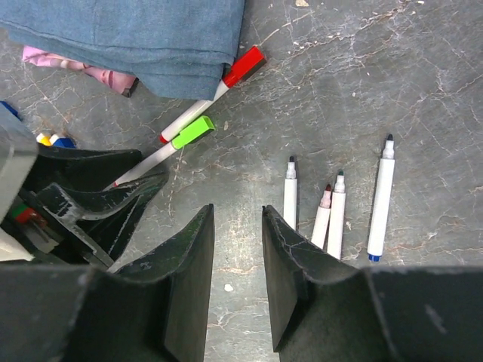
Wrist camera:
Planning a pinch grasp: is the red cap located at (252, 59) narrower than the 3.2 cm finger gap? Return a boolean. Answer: true
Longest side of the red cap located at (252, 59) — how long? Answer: approx. 3.3 cm
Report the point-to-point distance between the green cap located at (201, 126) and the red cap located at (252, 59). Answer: approx. 6.0 cm
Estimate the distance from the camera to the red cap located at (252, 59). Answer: approx. 20.7 cm
